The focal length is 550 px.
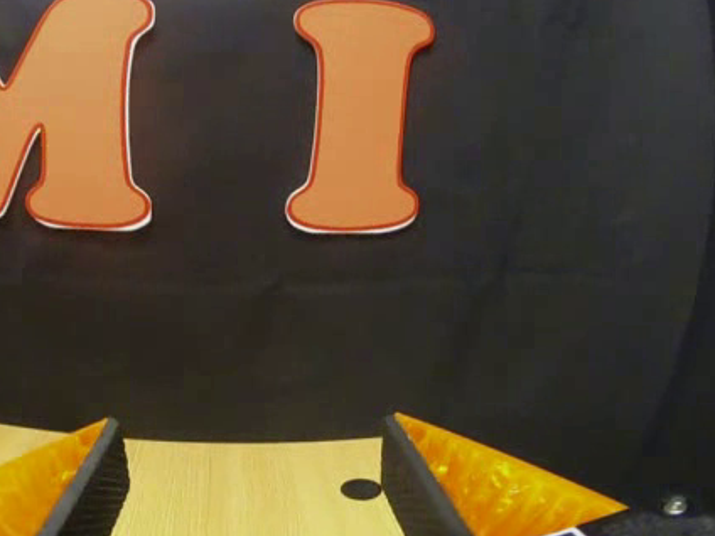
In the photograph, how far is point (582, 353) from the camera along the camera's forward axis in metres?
0.772

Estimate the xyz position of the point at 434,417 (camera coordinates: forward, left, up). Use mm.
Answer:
(804, -124, -259)

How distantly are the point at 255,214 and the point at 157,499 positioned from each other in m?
0.420

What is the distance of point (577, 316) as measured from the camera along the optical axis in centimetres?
76.1

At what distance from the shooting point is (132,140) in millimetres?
534

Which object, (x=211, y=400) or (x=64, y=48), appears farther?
(x=211, y=400)

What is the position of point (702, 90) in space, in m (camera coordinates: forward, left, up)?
(0.638, -0.521, 0.256)

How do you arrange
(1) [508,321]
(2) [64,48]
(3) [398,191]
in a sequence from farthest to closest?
1. (1) [508,321]
2. (3) [398,191]
3. (2) [64,48]

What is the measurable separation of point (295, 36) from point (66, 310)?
1.520 ft

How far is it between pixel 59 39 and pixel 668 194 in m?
0.807

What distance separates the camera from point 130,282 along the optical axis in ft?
1.986

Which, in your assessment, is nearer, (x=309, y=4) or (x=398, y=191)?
(x=309, y=4)

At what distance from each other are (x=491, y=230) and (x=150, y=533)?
582 mm

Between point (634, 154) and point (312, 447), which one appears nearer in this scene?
point (634, 154)

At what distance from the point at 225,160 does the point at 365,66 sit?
19.6 centimetres

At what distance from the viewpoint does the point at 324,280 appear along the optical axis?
659 millimetres

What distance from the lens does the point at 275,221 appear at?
2.009 ft

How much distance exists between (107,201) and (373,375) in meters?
0.433

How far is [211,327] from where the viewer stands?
2.146ft

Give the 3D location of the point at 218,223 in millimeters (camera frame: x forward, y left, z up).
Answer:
(598, 156, 56)

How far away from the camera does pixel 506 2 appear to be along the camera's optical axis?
570mm

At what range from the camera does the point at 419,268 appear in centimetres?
68.3

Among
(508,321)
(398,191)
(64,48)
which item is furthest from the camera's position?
(508,321)
